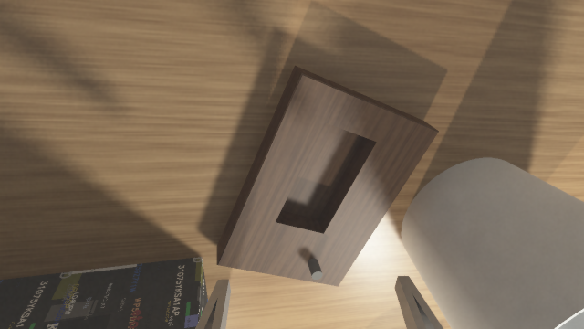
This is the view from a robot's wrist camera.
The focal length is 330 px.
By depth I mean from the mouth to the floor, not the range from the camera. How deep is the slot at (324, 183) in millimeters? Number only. 12
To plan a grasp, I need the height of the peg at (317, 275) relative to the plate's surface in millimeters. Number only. 10
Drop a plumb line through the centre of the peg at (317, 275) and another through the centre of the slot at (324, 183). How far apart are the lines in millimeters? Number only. 50
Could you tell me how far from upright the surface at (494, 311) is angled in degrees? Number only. 3
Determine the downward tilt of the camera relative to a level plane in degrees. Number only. 59
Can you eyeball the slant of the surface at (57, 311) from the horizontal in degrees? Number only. 90
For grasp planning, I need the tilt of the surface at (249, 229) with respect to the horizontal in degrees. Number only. 0
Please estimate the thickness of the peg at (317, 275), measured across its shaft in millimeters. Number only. 6
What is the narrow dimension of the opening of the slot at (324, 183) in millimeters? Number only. 28
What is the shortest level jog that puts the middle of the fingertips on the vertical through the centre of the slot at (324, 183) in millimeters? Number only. 22
